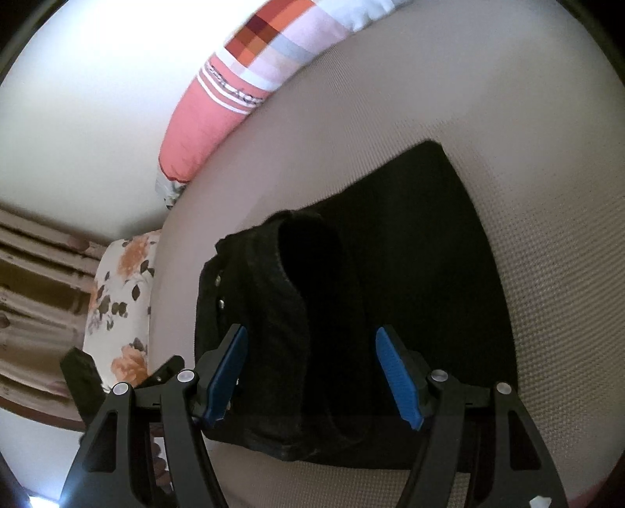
Input: So how far away from us is the pants at <410, 254> in this picture?
1: 97 mm 2: 142 mm 3: 302 mm 4: 207 mm
Output: 2
Input: Measure the straight-line distance from pixel <515, 237> to the pants at <410, 254>.
1: 45 mm 2: 30 mm 3: 68 mm
Output: 3
Input: I'd like to know which is nearer the camera: pixel <340, 463> or pixel <245, 189>.
1: pixel <245, 189> 2: pixel <340, 463>
Output: 2
Input: Checking: how far is pixel <390, 266> from my camera right now?
1: 150 mm 2: 315 mm
Output: 1
Input: Does the camera see pixel <355, 345> at a greater distance than pixel <515, 237>?
1: No 2: Yes
Output: 2
Input: Depth of pixel <433, 411> from the viewer?
1: 104 mm 2: 323 mm 3: 183 mm 4: 59 mm
Output: 4
Input: Please report the distance between the lens and pixel <485, 337>.
1: 99 mm 2: 186 mm
Output: 1
